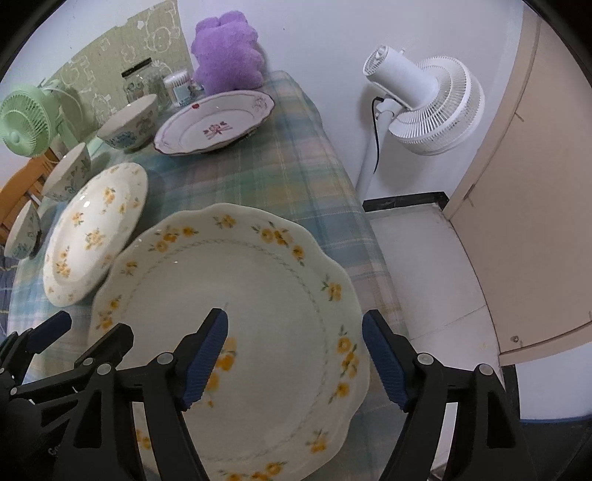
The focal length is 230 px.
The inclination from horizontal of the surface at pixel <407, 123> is 62°.
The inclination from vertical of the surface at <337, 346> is 44°.
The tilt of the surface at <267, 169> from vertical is 90°.
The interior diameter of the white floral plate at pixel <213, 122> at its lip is 16 centimeters.
